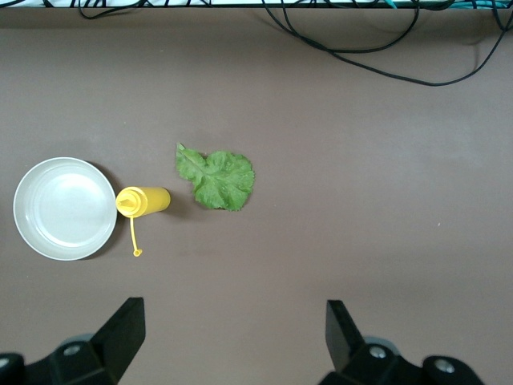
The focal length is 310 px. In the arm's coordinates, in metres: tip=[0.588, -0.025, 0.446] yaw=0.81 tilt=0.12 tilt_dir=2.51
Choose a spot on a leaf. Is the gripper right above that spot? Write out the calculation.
Leaf: at (221, 176)
Where the gripper would land: (254, 224)
Error right in the image ≈ -0.062 m
Error up in the image ≈ 0.094 m
Image right, in the arm's axes = (cos(yaw), sin(yaw)) = (cos(0.81), sin(0.81)) = (0.689, 0.724)
Image up, in the arm's axes = (-sin(yaw), cos(yaw)) = (-0.724, 0.689)
Move = error right × image right + error up × image up = -0.062 × (0.689, 0.724) + 0.094 × (-0.724, 0.689) = (-0.111, 0.020) m
New position = tip + move = (0.588, -0.025) + (-0.111, 0.020) = (0.477, -0.005) m
Distance to move = √((-0.111)² + 0.020²) = 0.113 m
Lined up (within 0.02 m)? 0.113 ≥ 0.02, so no
